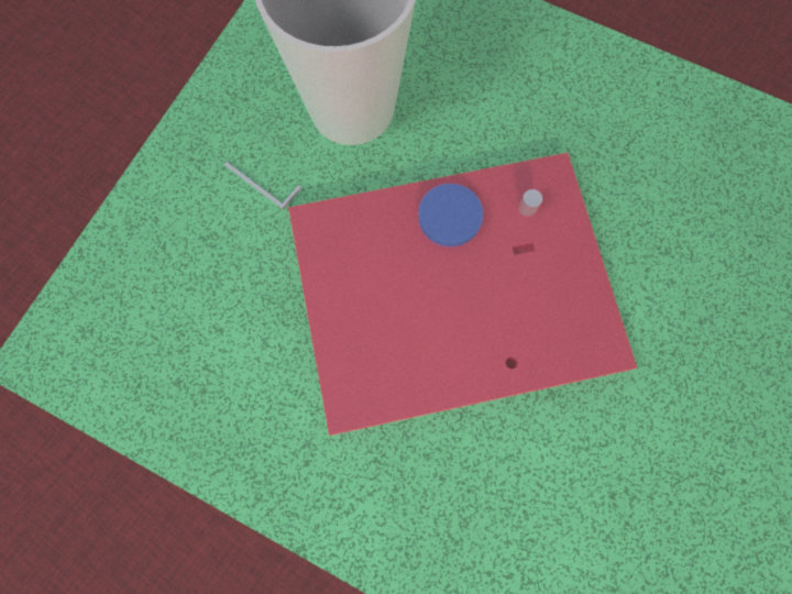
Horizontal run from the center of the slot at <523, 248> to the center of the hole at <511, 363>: 7 cm
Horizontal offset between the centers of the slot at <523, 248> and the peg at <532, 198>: 3 cm
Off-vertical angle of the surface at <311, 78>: 7 deg
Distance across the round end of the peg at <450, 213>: 4 cm
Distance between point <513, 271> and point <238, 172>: 20 cm
